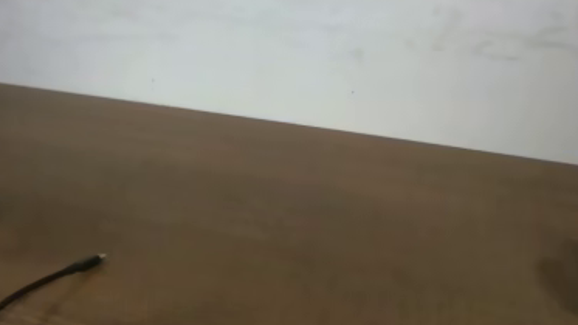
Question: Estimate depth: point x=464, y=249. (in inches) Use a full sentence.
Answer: From the viewpoint of this photo, point x=464, y=249 is 16.5in away.

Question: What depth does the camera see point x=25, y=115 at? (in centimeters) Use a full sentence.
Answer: The z-distance from the camera to point x=25, y=115 is 63.0cm.

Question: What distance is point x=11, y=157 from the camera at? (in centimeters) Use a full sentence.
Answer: From where the picture was taken, point x=11, y=157 is about 53.1cm away.

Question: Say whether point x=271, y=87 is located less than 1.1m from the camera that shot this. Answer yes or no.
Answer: Yes

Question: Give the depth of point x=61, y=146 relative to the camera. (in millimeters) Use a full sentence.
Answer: Point x=61, y=146 is at a depth of 559mm.

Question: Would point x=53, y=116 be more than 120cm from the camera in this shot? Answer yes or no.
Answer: No

